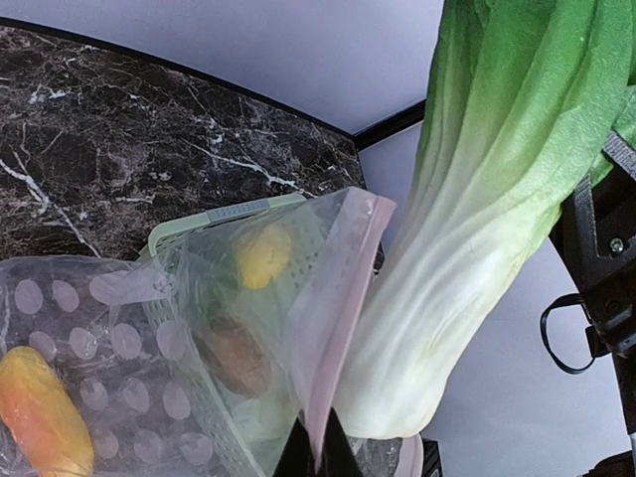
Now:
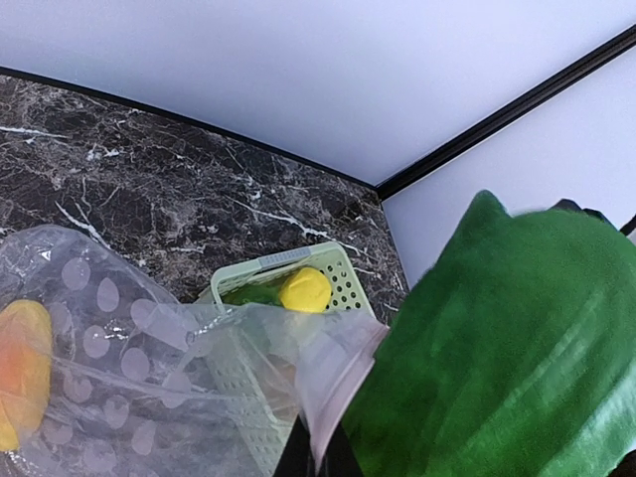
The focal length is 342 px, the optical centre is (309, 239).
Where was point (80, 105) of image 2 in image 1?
[27, 44]
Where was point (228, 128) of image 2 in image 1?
[191, 66]
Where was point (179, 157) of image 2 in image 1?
[133, 97]
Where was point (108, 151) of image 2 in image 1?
[54, 92]
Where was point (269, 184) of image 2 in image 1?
[233, 127]
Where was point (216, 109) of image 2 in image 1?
[179, 45]
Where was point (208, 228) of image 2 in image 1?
[159, 175]
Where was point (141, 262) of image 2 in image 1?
[82, 215]
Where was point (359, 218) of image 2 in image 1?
[332, 167]
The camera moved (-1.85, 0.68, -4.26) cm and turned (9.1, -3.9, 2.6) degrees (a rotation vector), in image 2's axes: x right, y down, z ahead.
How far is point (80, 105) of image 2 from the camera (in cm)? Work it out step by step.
Same point in image 1: (27, 44)
Lens distortion: too large to triangulate
Depth by eye ≈ 33.8 cm
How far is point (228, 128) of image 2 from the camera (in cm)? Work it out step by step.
Same point in image 1: (191, 66)
Lens distortion: too large to triangulate
Depth by eye ≈ 53.6 cm
